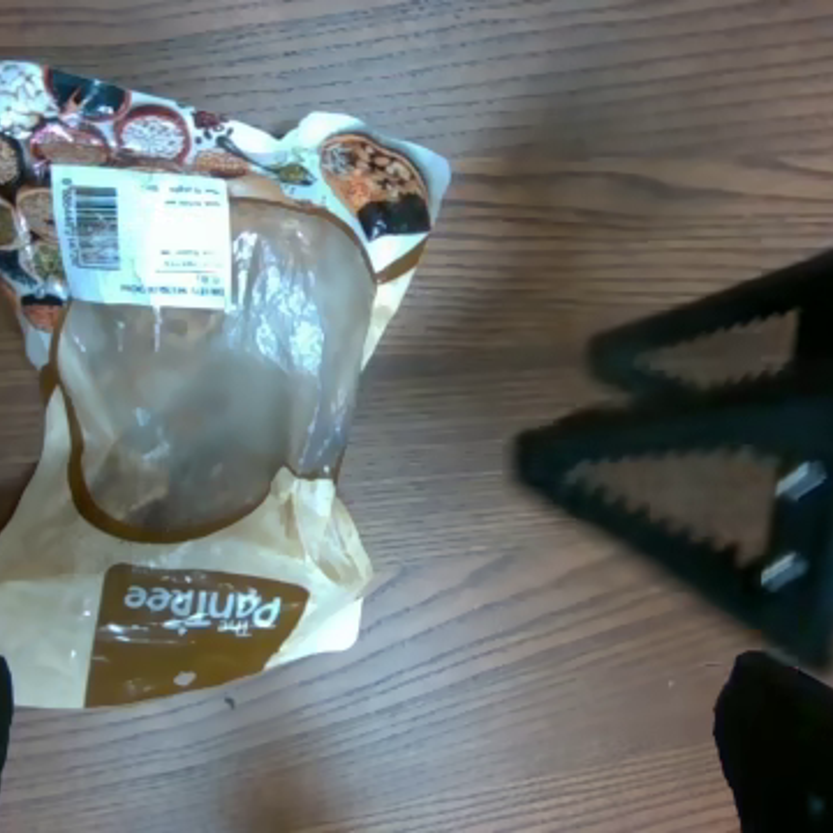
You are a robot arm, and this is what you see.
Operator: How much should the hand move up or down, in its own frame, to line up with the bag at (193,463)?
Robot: down 2.0 in
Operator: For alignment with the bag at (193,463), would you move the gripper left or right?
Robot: left
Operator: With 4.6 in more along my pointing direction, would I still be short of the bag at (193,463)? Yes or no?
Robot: yes
